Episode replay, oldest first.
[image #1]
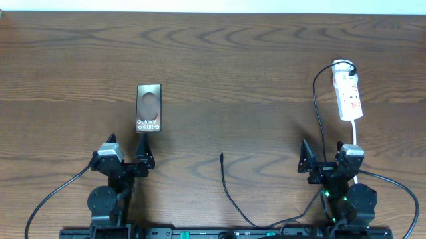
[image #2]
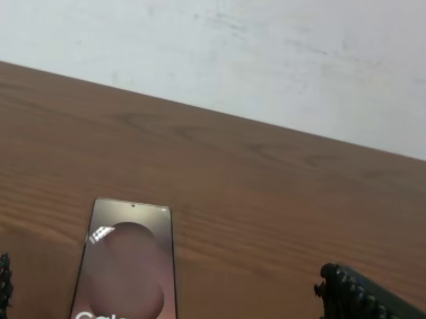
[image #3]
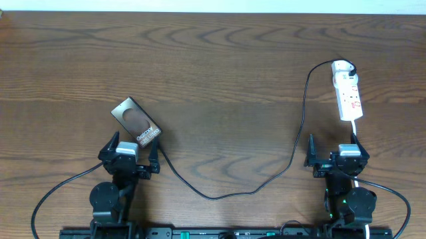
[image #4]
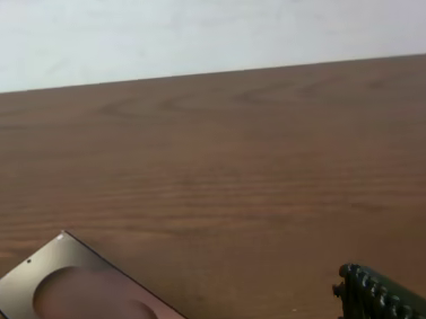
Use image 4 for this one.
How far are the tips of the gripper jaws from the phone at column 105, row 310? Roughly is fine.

Approximately 0.18 m.

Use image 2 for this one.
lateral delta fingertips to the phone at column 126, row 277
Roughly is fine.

I'd say 0.04 m left.

